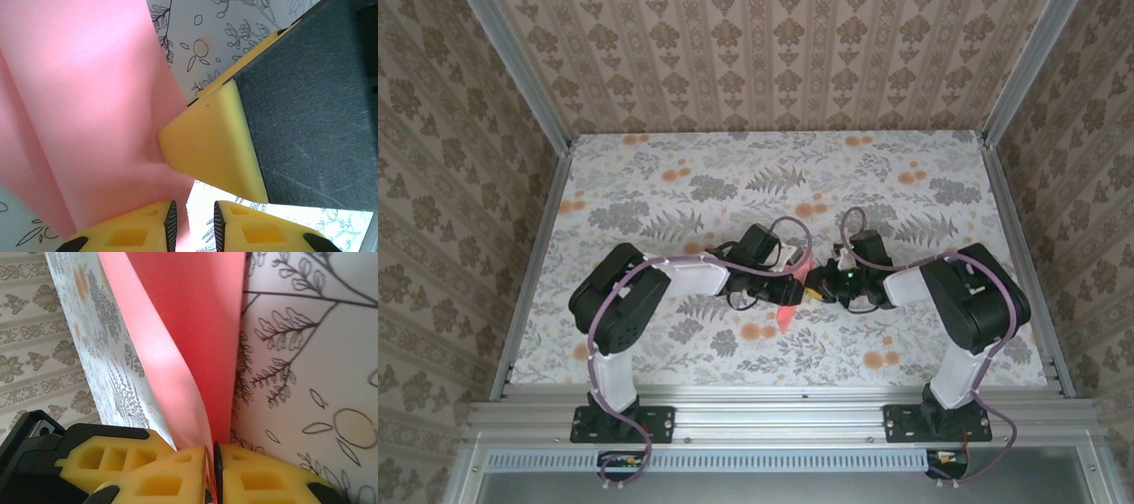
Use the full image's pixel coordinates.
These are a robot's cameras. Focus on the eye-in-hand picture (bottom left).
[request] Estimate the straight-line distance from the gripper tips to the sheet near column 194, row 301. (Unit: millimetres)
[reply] 57
